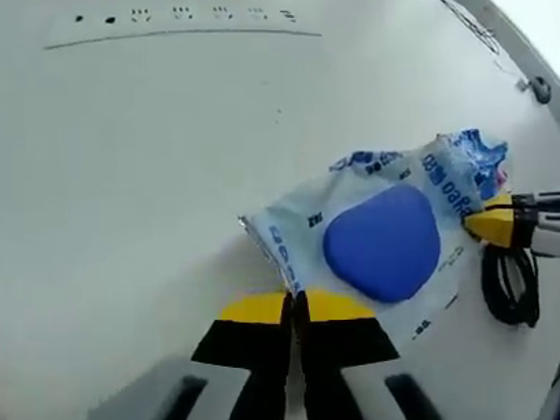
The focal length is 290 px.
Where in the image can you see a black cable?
[511,283]

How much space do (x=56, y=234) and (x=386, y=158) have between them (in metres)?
0.227

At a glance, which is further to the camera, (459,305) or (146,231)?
(459,305)

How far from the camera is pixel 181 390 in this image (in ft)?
0.199

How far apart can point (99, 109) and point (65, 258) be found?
98mm

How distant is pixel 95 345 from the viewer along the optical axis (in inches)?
4.27

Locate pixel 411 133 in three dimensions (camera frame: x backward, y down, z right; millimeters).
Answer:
(-263, -74, 133)

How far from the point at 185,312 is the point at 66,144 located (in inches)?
4.70

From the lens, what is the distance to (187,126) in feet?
0.572

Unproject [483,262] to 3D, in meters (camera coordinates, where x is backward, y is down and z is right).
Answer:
(-0.228, 0.060, 0.195)

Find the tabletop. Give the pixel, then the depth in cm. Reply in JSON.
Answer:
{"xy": [124, 151], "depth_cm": 15.1}

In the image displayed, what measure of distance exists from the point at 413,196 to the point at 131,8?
0.993 feet

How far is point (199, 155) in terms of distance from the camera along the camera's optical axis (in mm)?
170

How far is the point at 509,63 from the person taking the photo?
89.9 cm

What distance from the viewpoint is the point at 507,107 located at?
1.619 feet

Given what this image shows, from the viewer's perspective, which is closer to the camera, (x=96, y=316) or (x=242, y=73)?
(x=96, y=316)

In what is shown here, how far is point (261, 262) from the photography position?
159 millimetres

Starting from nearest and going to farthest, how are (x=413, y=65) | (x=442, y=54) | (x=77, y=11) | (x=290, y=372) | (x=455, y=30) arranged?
(x=290, y=372) < (x=77, y=11) < (x=413, y=65) < (x=442, y=54) < (x=455, y=30)

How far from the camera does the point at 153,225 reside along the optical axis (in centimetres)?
14.4
